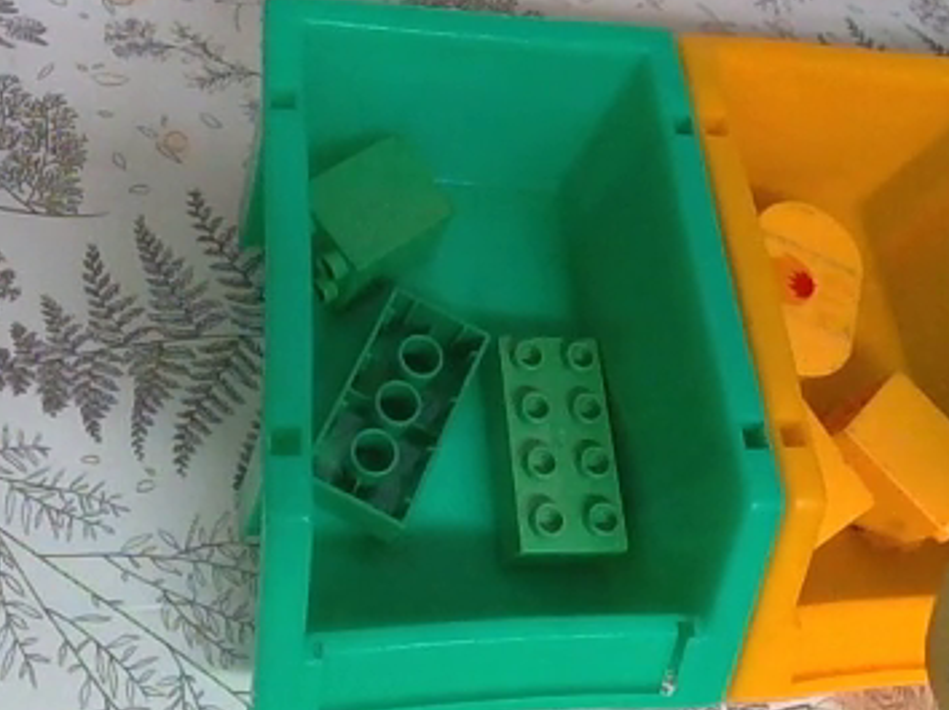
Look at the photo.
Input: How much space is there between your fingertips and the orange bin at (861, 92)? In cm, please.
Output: 28.7
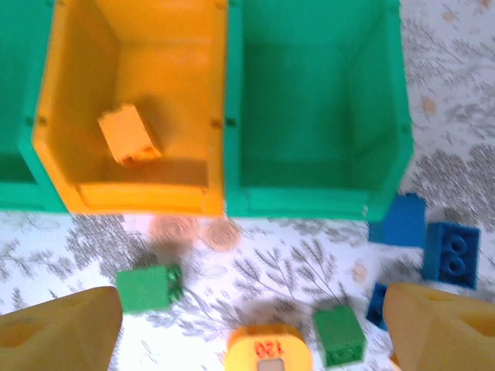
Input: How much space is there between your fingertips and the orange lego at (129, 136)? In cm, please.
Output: 18.8
